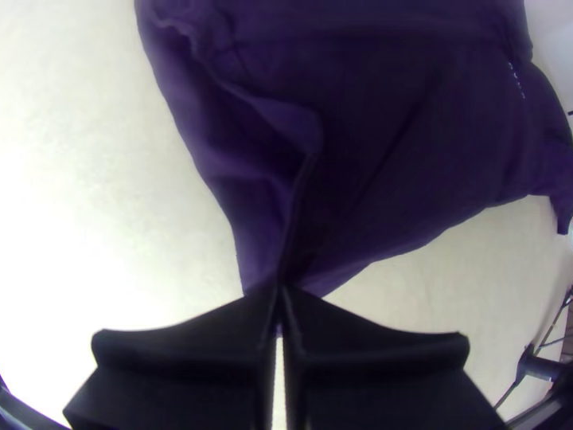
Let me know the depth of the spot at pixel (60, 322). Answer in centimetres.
Around 11.2 cm.
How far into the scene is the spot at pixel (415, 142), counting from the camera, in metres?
Around 0.173 m.
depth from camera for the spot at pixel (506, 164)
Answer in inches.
Around 7.6 in.
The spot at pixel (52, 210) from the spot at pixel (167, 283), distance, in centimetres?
Around 8.5 cm.
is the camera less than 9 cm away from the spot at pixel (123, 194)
No.
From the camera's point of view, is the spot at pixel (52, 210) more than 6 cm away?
Yes.
